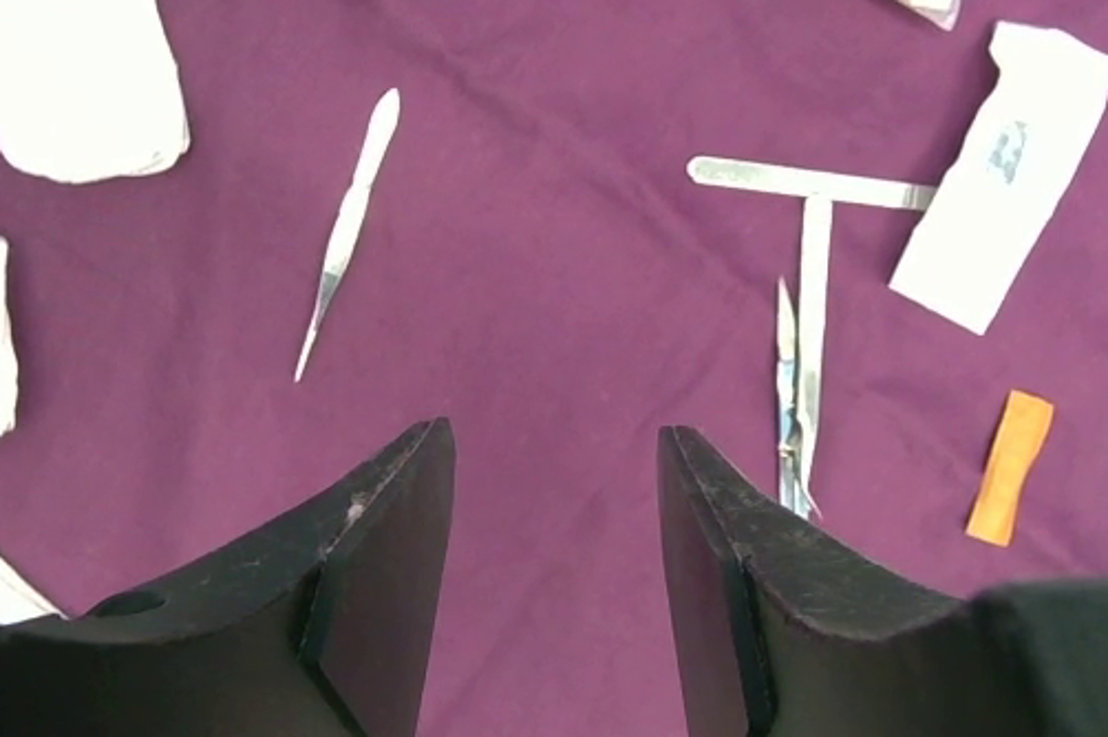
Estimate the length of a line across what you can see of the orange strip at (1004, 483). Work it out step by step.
Physical size ≈ 6.1 cm
Edge pixels: (985, 542), (1034, 395)
Size in the image = √((1034 − 985)² + (542 − 395)²) = 155 px
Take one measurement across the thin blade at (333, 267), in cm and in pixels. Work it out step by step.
Physical size ≈ 10.1 cm
Edge pixels: (295, 380), (394, 89)
Size in the image = √((394 − 295)² + (380 − 89)²) = 307 px
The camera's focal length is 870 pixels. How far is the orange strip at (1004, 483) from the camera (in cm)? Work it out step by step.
Distance from the camera = focal length × physical size ÷ size in the image = 870 × 6.1 ÷ 155 = 34.2 cm
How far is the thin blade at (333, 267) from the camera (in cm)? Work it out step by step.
Distance from the camera = focal length × physical size ÷ size in the image = 870 × 10.1 ÷ 307 = 28.6 cm
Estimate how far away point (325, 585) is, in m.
0.079
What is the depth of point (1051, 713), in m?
0.031
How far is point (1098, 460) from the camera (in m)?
0.350
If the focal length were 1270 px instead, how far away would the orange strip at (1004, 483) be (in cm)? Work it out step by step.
Distance from the camera = focal length × physical size ÷ size in the image = 1270 × 6.1 ÷ 155 = 50.0 cm
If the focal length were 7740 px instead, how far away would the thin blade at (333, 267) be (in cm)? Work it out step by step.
Distance from the camera = focal length × physical size ÷ size in the image = 7740 × 10.1 ÷ 307 = 254.6 cm
